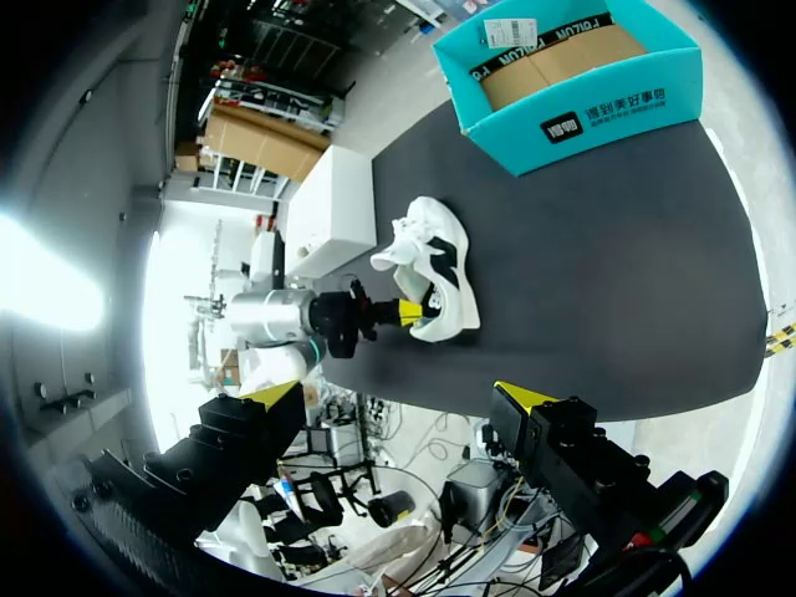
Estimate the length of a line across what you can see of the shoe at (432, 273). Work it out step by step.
Actual size ≈ 23.0 cm
Edge pixels: (402, 219), (464, 328)
Size in the image = √((464 − 402)² + (328 − 219)²) = 125 px
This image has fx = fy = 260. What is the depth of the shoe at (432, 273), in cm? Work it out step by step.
Depth = focal length × actual size / size in the image = 260 × 23.0 / 125 = 47.8 cm
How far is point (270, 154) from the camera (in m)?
2.966
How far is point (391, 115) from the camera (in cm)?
205.9
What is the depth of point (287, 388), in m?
0.095
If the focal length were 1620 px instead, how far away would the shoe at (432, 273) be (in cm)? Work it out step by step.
Depth = focal length × actual size / size in the image = 1620 × 23.0 / 125 = 298.1 cm
